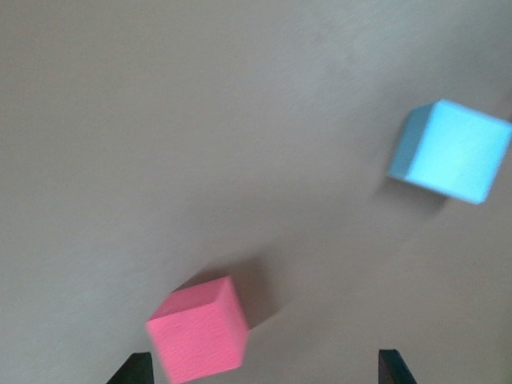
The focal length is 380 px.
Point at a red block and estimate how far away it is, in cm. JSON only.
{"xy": [197, 330], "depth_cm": 30.3}
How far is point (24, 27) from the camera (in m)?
0.317
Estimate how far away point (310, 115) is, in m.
0.329
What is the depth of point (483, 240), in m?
0.348
